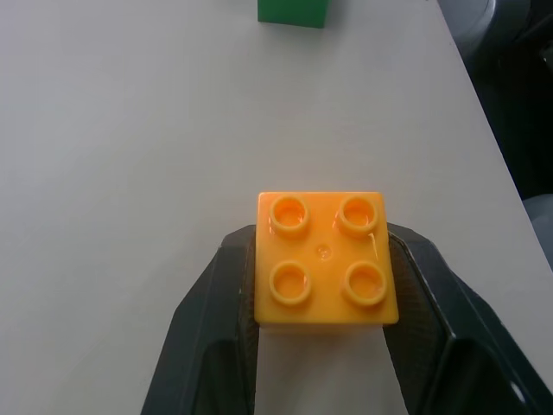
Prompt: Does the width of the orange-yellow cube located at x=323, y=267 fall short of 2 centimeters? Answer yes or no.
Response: No.

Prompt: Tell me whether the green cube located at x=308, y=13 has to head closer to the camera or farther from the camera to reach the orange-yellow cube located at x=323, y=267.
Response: Closer.

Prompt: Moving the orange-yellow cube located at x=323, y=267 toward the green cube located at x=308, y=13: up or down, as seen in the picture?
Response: Up.

